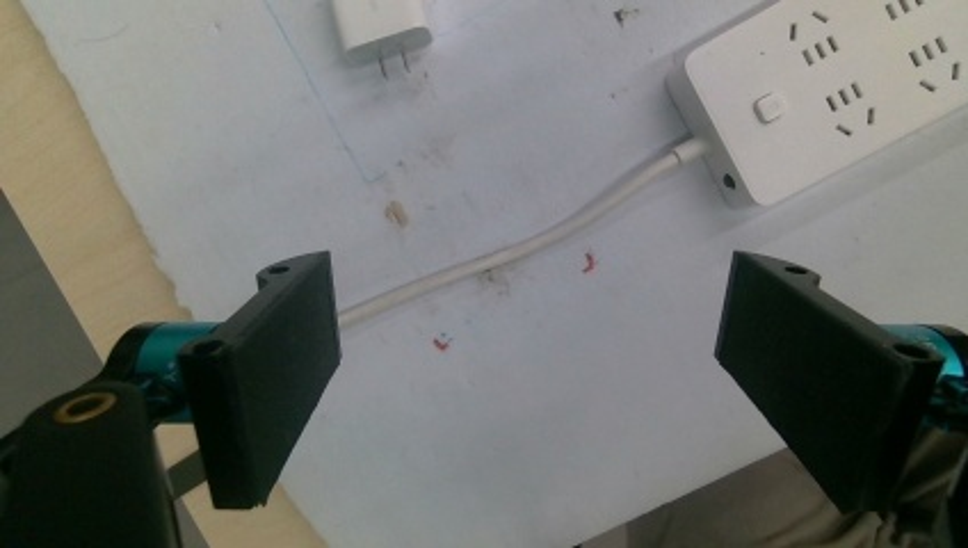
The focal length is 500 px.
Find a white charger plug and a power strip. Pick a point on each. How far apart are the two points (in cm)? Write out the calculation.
White charger plug: pixel (384, 28), depth: about 25.0 cm
Power strip: pixel (832, 74), depth: about 23.7 cm
Offset in the image plane: about 22.0 cm
Depth offset = 25.0 - 23.7 = 1.3 cm
Total distance = sqrt(offset in the image plane^2 + depth offset^2) = sqrt(22.0^2 + 1.3^2) = 22.0 cm
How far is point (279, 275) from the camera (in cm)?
9.3
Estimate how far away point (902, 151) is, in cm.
26.4
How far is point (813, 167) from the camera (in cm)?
24.0
